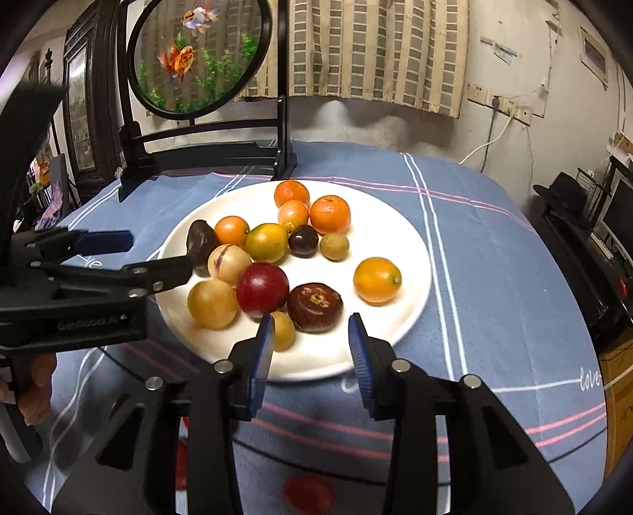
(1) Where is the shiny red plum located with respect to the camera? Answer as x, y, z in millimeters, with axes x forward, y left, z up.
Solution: [167, 36, -21]
